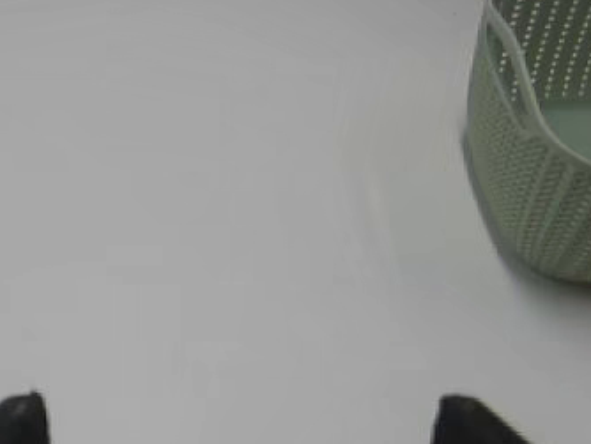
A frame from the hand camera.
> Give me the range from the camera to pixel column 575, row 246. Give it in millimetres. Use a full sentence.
The distance between the lens and pixel column 575, row 246 is 395 millimeters.
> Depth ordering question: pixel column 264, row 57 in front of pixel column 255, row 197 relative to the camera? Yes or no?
No.
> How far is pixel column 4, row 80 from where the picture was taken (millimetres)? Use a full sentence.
The distance between the lens and pixel column 4, row 80 is 502 millimeters.
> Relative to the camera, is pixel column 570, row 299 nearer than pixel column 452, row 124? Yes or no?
Yes.
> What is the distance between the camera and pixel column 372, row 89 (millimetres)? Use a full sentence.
The estimated depth of pixel column 372, row 89 from the camera is 524 millimeters.
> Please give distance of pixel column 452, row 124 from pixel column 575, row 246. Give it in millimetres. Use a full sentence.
The Euclidean distance from pixel column 452, row 124 to pixel column 575, row 246 measures 136 millimeters.
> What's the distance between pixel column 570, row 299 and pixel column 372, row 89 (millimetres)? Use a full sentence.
Measured point to point, pixel column 570, row 299 and pixel column 372, row 89 are 171 millimeters apart.
